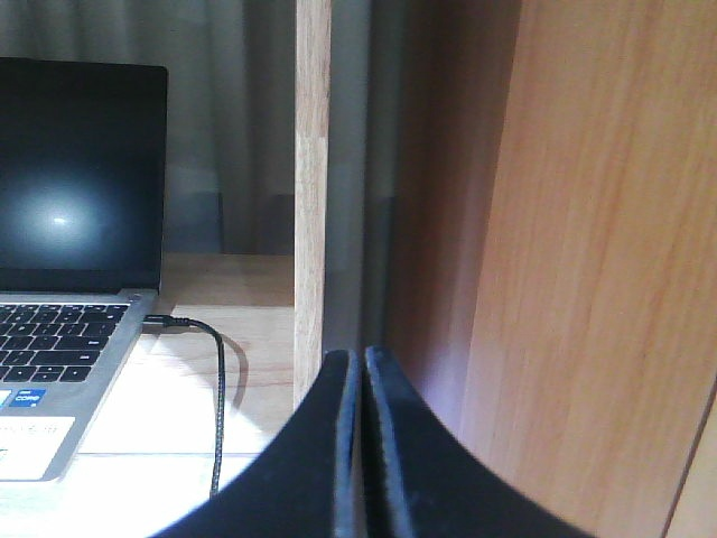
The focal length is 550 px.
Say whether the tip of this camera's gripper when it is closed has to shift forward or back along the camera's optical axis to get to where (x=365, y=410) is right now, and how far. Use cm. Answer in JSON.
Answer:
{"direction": "back", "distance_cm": 2.2}

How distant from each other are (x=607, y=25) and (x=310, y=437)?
286 mm

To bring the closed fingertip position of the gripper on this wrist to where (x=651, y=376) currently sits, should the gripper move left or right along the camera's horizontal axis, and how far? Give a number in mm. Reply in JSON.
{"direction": "right", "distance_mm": 136}

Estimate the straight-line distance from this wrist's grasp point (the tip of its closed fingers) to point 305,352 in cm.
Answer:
23.7

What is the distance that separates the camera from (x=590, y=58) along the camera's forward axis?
300 millimetres

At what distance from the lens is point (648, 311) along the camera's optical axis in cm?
26.4

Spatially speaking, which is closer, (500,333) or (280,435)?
(280,435)

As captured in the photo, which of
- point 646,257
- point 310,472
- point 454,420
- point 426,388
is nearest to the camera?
point 310,472

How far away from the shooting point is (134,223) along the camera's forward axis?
20.63 inches

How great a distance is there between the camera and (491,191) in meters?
0.391

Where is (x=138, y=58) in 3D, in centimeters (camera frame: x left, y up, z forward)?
(25.0, 21.8, 62.9)

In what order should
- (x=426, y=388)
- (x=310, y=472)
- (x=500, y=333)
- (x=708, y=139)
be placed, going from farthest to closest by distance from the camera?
(x=426, y=388) > (x=500, y=333) > (x=708, y=139) > (x=310, y=472)

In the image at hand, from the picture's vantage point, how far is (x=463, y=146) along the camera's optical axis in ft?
1.483

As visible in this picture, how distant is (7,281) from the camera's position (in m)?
0.509

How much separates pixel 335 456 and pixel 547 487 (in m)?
0.314

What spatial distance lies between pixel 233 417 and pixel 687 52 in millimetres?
338

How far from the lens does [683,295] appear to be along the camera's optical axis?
24.9 cm

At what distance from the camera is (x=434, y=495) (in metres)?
0.066

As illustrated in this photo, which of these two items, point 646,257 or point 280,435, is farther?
point 646,257

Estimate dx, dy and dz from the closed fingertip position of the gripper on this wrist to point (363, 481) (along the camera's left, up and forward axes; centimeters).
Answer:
(-0.1, -1.4, -1.5)

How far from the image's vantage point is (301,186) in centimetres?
31.0

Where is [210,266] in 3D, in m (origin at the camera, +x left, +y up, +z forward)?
(0.167, -0.017, 0.621)

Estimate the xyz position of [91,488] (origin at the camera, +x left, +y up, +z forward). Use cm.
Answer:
(15.6, -13.8, 32.4)

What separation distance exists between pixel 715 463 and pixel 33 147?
0.561m

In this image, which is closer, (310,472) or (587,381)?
(310,472)

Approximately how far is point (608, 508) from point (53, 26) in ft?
2.216

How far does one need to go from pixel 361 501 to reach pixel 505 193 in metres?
0.293
